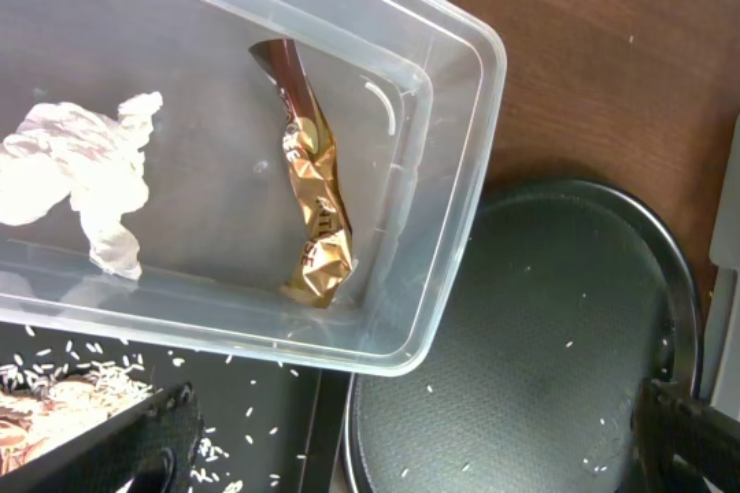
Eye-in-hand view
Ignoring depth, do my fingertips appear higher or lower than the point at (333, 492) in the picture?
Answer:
In the picture, the fingertips appear higher than the point at (333, 492).
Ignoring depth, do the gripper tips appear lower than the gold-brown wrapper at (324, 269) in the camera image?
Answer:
Yes.
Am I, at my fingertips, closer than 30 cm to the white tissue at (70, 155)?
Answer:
Yes
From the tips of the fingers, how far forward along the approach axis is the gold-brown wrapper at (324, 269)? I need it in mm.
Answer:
172 mm.
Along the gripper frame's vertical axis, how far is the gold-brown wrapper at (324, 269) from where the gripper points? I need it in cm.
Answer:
Move the gripper 6.2 cm down.
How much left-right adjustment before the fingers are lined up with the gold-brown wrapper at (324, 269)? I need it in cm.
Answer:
From here, 5.9 cm to the left.
